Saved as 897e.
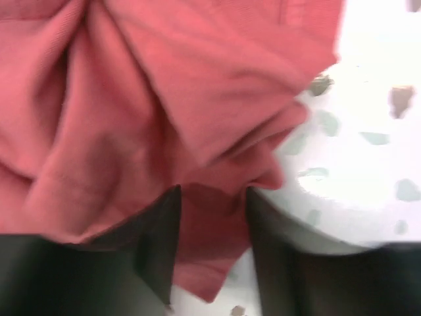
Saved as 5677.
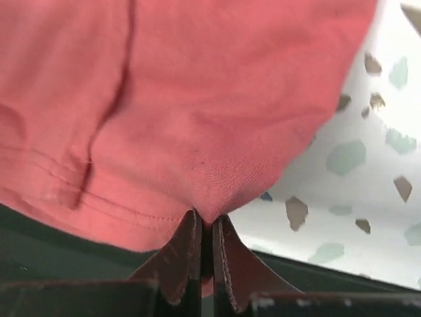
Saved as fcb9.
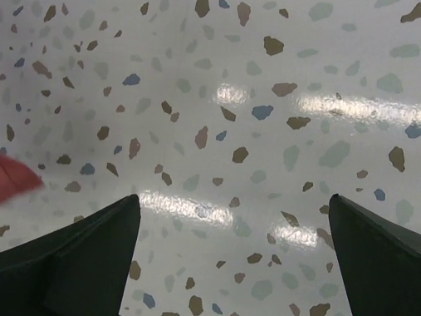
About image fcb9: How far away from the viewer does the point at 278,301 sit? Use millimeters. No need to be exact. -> 273
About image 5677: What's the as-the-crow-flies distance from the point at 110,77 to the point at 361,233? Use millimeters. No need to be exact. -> 155
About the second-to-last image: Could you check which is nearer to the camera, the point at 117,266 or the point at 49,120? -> point at 49,120
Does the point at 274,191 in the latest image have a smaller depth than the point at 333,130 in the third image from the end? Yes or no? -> no
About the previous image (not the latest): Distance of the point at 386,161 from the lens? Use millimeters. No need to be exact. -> 179
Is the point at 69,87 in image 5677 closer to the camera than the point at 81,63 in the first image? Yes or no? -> no
